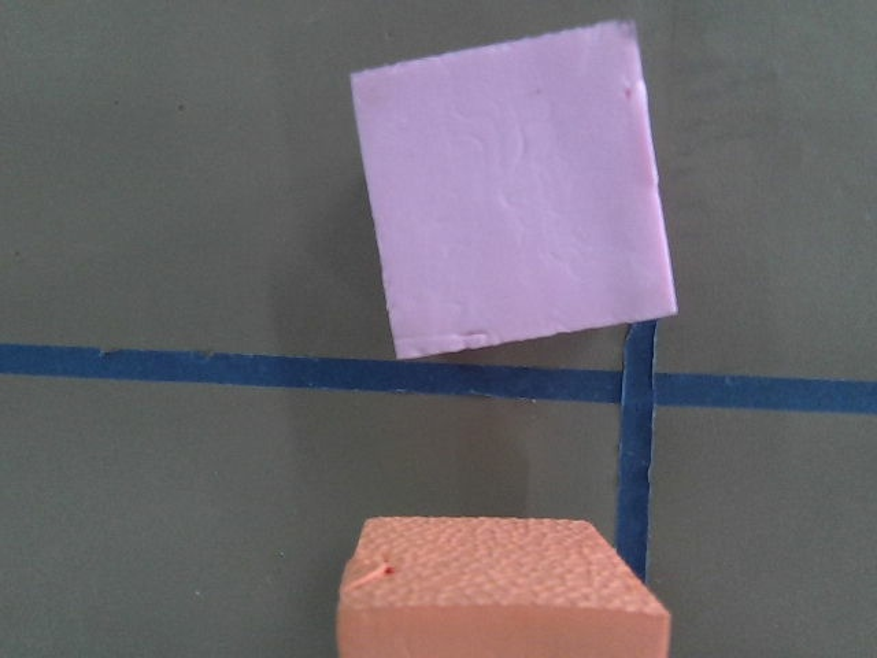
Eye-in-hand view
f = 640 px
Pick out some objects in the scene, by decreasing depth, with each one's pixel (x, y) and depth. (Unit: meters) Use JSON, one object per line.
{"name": "blue tape", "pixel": [22, 359], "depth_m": 0.199}
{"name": "blue tape", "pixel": [672, 390], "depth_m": 0.189}
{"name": "blue tape", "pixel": [637, 399], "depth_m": 0.189}
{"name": "pink foam block", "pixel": [513, 187], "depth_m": 0.131}
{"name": "orange foam block", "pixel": [413, 587], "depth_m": 0.113}

